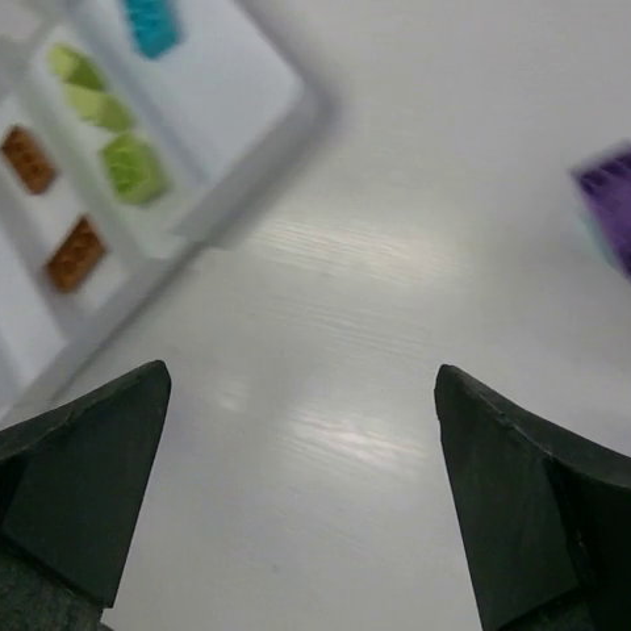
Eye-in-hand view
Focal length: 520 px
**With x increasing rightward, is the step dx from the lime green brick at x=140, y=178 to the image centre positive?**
yes

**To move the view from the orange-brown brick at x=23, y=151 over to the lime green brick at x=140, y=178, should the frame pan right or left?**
right

